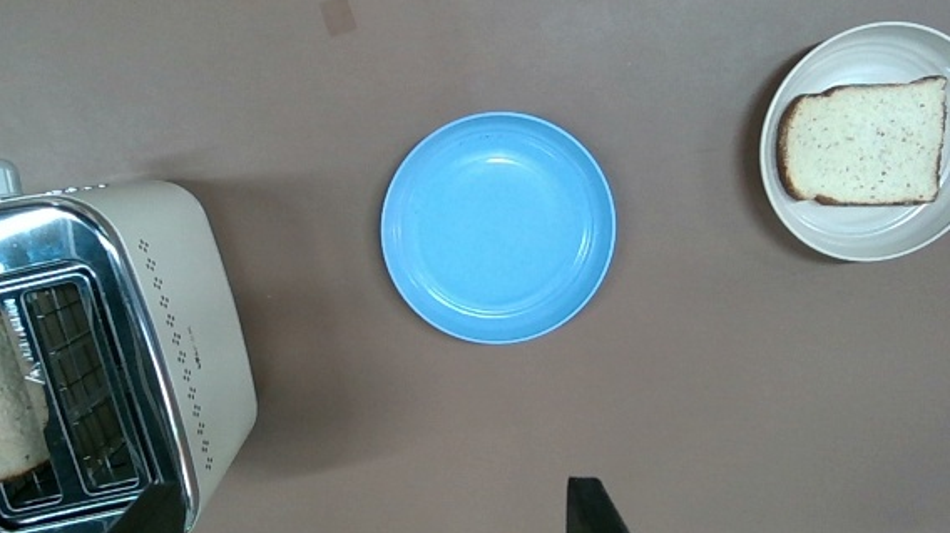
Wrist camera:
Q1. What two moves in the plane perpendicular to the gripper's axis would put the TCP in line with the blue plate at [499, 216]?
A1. Right by 7.8 cm, up by 5.4 cm

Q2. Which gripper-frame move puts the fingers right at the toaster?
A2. Left by 18.4 cm, up by 2.3 cm, forward by 23.5 cm

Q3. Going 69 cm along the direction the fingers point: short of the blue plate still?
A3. No

